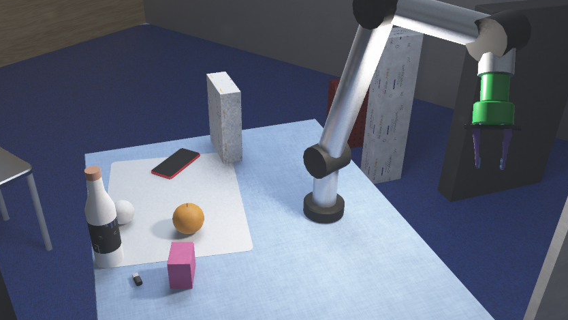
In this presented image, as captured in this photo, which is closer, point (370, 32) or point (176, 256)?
point (370, 32)

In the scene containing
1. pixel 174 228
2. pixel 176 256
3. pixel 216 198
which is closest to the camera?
pixel 176 256

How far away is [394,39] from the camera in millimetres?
2613

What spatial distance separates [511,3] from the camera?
2493 mm

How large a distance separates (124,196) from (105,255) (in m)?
0.265

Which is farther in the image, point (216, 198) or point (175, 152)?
point (175, 152)

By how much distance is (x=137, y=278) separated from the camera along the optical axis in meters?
1.094

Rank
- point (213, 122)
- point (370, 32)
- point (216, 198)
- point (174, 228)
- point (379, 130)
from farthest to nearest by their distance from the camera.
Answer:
point (379, 130)
point (213, 122)
point (216, 198)
point (174, 228)
point (370, 32)

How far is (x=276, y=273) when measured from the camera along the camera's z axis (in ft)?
3.705

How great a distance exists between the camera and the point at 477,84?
2.556 meters

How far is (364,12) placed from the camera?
955 mm

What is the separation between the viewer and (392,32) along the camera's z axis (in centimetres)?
265.8

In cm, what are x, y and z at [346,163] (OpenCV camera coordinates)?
(14.5, 0.8, 123.4)

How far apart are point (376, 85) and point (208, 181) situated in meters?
1.591

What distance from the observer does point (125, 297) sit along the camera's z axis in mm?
1062

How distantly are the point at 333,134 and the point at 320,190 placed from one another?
0.166 metres

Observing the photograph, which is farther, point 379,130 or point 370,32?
point 379,130

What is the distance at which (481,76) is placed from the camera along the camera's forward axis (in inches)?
37.02

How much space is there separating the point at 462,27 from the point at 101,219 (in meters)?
0.777

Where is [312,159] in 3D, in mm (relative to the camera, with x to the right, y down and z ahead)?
(65, -2, 1213)

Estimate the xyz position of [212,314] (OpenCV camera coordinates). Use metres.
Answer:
(-0.139, 0.300, 1.031)

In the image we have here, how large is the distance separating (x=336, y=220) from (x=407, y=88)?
5.526 ft

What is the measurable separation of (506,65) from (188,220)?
0.725 metres
